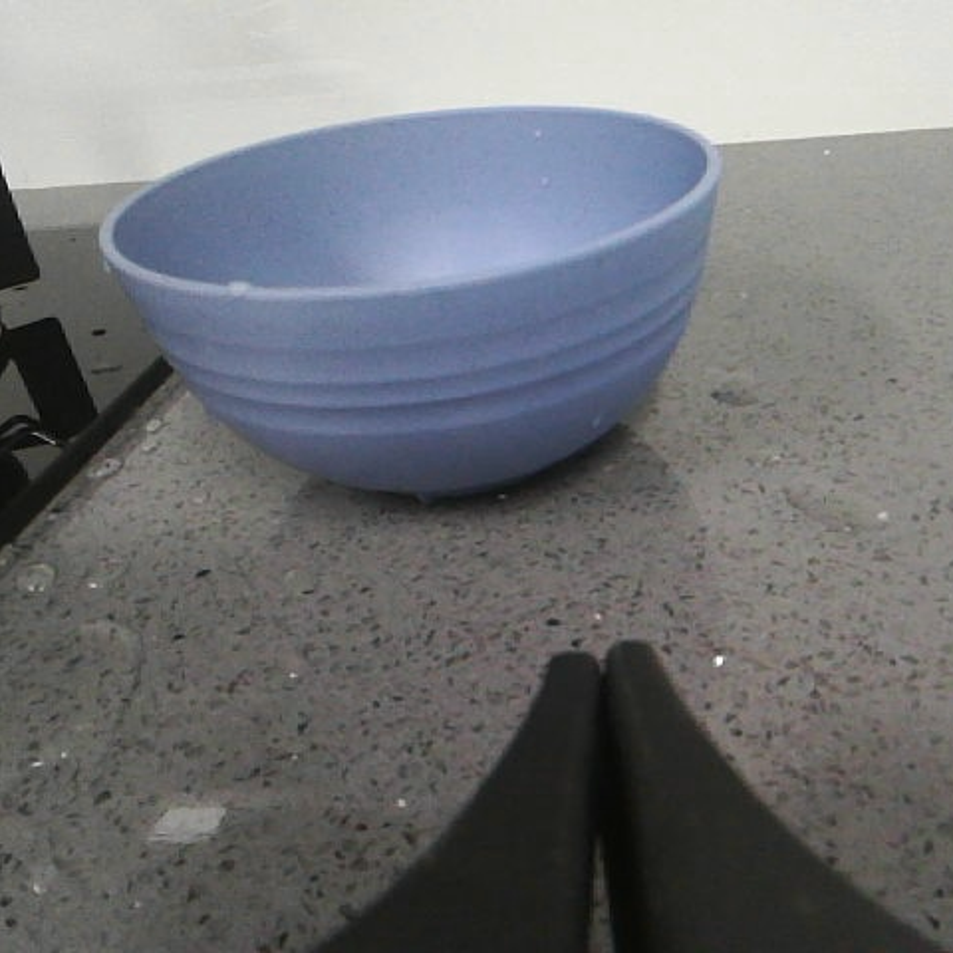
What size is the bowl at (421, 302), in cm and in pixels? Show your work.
Actual span ≈ 12.1 cm
Edge pixels: (147, 329), (697, 281)
Apparent span = √((697 - 147)² + (329 - 281)²) = 552 px
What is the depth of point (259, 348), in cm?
18.9
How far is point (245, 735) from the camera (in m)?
0.187
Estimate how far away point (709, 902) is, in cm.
6.6
